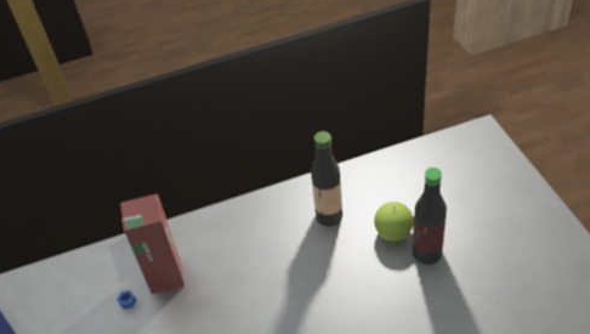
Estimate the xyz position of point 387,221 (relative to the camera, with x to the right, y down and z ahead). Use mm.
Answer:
(182, 107, 1419)

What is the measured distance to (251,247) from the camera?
4.885ft

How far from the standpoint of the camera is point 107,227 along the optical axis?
78.44 inches

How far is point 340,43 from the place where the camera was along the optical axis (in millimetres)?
1838

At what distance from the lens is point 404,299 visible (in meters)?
1.37

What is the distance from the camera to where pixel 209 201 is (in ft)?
6.76

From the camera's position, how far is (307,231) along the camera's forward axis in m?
1.50

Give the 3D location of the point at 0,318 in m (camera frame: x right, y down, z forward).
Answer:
(-0.584, 0.301, 1.402)

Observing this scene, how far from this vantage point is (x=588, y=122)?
2.68 m

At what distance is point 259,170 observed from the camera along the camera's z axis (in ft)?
6.71
